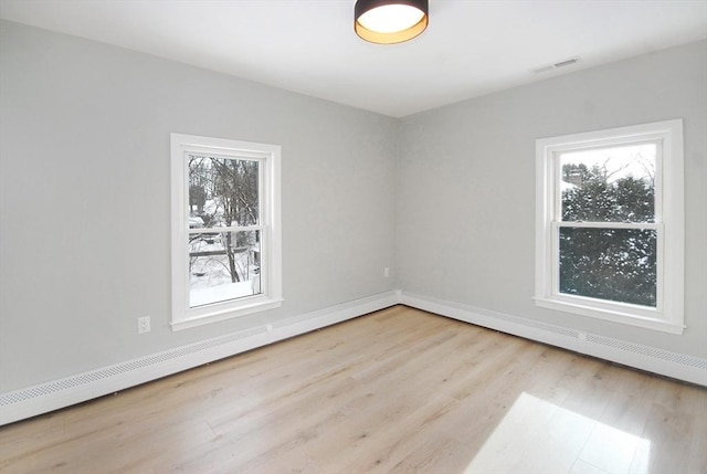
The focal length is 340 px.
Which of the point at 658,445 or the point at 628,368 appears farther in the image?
the point at 628,368

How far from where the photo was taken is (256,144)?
3275 mm

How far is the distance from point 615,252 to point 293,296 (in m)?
3.09

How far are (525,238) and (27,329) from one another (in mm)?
4165

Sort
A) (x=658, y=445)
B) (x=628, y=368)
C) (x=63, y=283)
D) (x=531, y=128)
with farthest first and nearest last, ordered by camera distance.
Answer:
(x=531, y=128), (x=628, y=368), (x=63, y=283), (x=658, y=445)

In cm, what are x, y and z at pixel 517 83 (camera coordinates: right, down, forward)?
(164, -154, 341)

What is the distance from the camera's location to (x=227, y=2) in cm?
206

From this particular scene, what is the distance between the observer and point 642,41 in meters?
2.54

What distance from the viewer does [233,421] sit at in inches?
86.4

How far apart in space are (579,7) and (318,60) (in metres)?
1.85

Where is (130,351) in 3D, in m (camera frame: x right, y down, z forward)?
(-1.73, 0.89, 2.64)

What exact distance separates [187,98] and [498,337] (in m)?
3.73

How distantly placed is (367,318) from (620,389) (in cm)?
249

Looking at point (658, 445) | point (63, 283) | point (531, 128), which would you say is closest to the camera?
point (658, 445)

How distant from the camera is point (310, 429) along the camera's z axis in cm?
212

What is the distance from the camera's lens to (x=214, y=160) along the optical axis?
10.3ft

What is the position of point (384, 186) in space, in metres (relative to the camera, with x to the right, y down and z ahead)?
(0.42, -0.69, 4.59)

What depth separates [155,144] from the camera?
271 cm

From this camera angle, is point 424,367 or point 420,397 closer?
point 420,397

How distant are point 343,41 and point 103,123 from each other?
1853 millimetres

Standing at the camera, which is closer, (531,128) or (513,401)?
(513,401)

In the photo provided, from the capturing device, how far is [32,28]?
223 centimetres

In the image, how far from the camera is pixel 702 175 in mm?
2525
